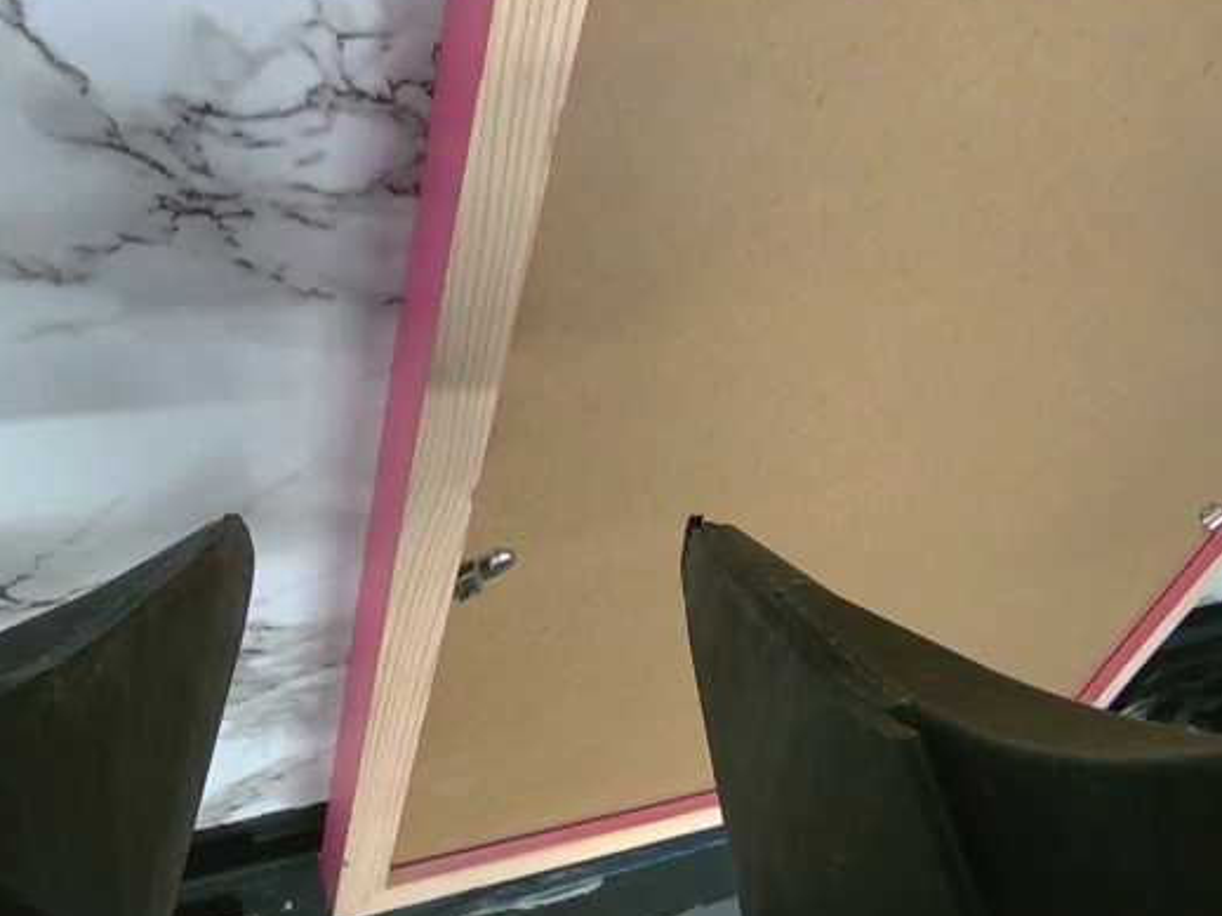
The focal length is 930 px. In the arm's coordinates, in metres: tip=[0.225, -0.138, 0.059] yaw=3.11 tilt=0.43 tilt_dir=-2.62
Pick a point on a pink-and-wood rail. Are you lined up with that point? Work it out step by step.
Pink-and-wood rail: pixel (507, 206)
Spot straight below the gripper: (420, 442)
Error right in the picture ≈ 0.017 m
Error up in the picture ≈ 0.045 m
Picture right, in the arm's axes = (cos(yaw), sin(yaw)) = (cos(3.11), sin(3.11)) = (-1.000, 0.032)
Picture up, in the arm's axes = (-sin(yaw), cos(yaw)) = (-0.032, -1.000)
Move = error right × picture right + error up × picture up = 0.017 × (-1.000, 0.032) + 0.045 × (-0.032, -1.000) = (-0.018, -0.044) m
New position = tip + move = (0.225, -0.138) + (-0.018, -0.044) = (0.207, -0.182) m
Distance to move = √((-0.018)² + (-0.044)²) = 0.048 m
Lined up (within 0.02 m)? 0.048 ≥ 0.02, so no
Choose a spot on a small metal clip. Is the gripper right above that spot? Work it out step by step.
Small metal clip: pixel (486, 568)
Spot straight below the gripper: (420, 442)
Error right in the picture ≈ 0.014 m
Error up in the picture ≈ -0.046 m
Picture right, in the arm's axes = (cos(yaw), sin(yaw)) = (cos(3.11), sin(3.11)) = (-1.000, 0.032)
Picture up, in the arm's axes = (-sin(yaw), cos(yaw)) = (-0.032, -1.000)
Move = error right × picture right + error up × picture up = 0.014 × (-1.000, 0.032) + (-0.046) × (-0.032, -1.000) = (-0.013, 0.046) m
New position = tip + move = (0.225, -0.138) + (-0.013, 0.046) = (0.212, -0.092) m
Distance to move = √((-0.013)² + 0.046²) = 0.048 m
Lined up (within 0.02 m)? 0.048 ≥ 0.02, so no
